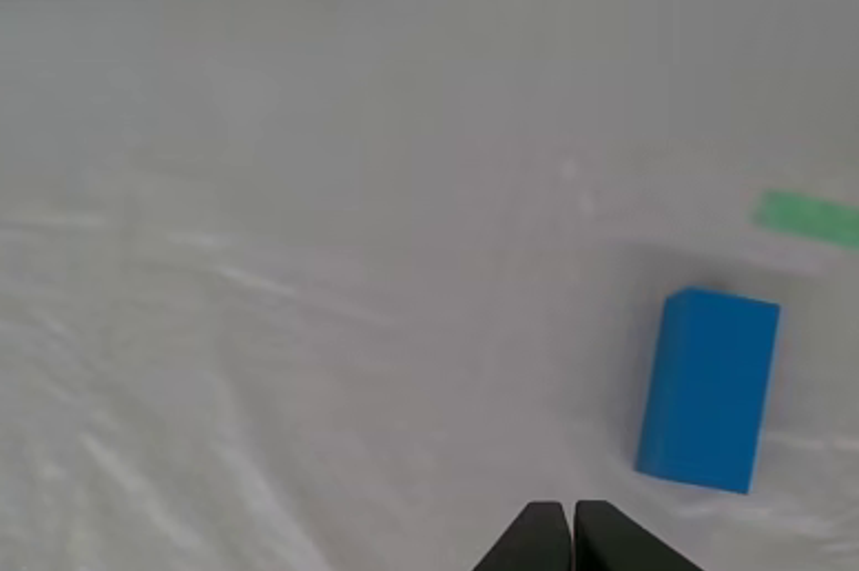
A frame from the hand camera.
**Question:** The blue block near 711,390 — real length?
Options: 1.8 inches | 3.1 inches | 5.5 inches | 9.6 inches
**Answer:** 3.1 inches

**Question:** Check whether the blue block near 711,390 measures more than 2.4 inches from side to side.
Options: Yes | No
**Answer:** No

**Question:** If I'm looking through this camera, how far away is the blue block near 711,390?
Options: 6.9 inches | 14.0 inches | 3.4 inches | 28.4 inches
**Answer:** 14.0 inches

